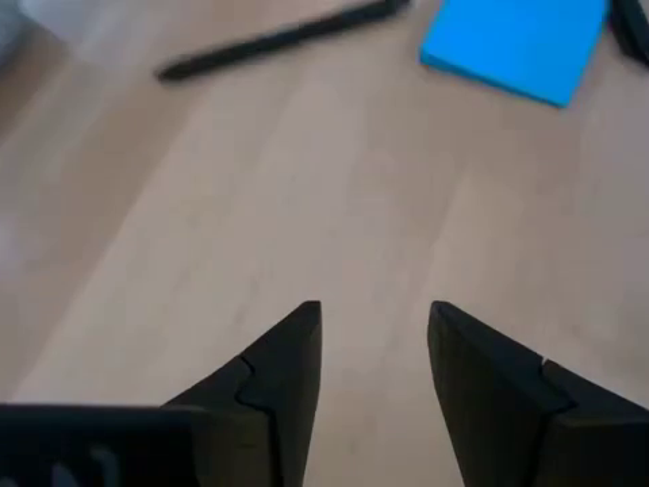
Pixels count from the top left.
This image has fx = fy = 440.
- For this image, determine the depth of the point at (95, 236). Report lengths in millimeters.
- About 203 mm.
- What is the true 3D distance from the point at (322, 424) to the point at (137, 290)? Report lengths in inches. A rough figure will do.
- About 4 in.
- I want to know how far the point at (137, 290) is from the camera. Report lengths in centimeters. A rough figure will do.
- About 19 cm.
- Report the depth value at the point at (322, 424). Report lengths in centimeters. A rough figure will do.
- About 16 cm.
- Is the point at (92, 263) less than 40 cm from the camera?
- Yes.
